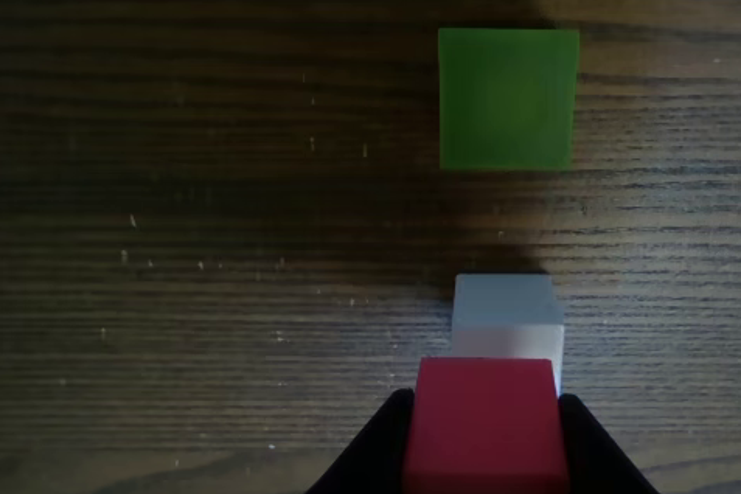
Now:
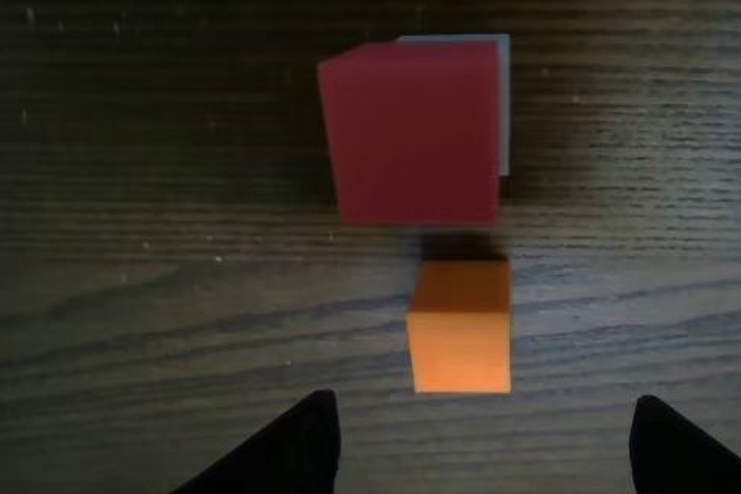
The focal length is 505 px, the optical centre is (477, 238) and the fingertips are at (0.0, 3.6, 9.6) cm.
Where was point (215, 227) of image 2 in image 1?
[272, 420]
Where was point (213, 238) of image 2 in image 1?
[269, 429]
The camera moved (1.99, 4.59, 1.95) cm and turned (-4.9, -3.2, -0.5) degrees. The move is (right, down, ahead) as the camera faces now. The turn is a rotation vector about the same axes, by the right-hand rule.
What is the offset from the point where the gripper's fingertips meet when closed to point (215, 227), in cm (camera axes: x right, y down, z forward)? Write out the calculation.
Match in image 1: (272, 420)
Lens distortion: small
Corrected for the turn = (272, 420) rotated by (4.9, 3.2, 0.5) degrees = (308, 368)
Disparity in y = 368 - 227 = 141 px
Pixels from centre = 368 - 238 = 130 px
Depth = (focal length × move down - pixels from centre × move ahead) / disparity = (505 × 4.59 - 130 × 1.95) / 141 = (2317.95 - 253.5) / 141 = 2064.45 / 141 = 14.6 cm
Right of the camera = (x - centre x) × depth / focal length = (215 - 477) × 14.6 / 505 = -7.6 cm
Down from the camera = (y - centre y) × depth / focal length = (227 - 238) × 14.6 / 505 = -0.3 cm
Offset = (right, down, depth) - fingertips = (-7.6, -0.3, 14.6) - (0.0, 3.6, 9.6) = (-7.6, -3.9, 5.0) cm
Between the fingers? no
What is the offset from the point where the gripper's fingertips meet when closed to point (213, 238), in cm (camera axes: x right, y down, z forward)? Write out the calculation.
Match in image 1: (269, 429)
Lens distortion: small
Corrected for the turn = (269, 429) rotated by (4.9, 3.2, 0.5) degrees = (305, 376)
Disparity in y = 376 - 238 = 138 px
Pixels from centre = 376 - 238 = 138 px
Depth = (focal length × move down - pixels from centre × move ahead) / disparity = (505 × 4.59 - 138 × 1.95) / 138 = (2317.95 - 269.1) / 138 = 2048.85 / 138 = 14.8 cm
Right of the camera = (x - centre x) × depth / focal length = (213 - 477) × 14.8 / 505 = -7.7 cm
Down from the camera = (y - centre y) × depth / focal length = (238 - 238) × 14.8 / 505 = 0.0 cm
Offset = (right, down, depth) - fingertips = (-7.7, 0.0, 14.8) - (0.0, 3.6, 9.6) = (-7.7, -3.6, 5.2) cm
Between the fingers? no
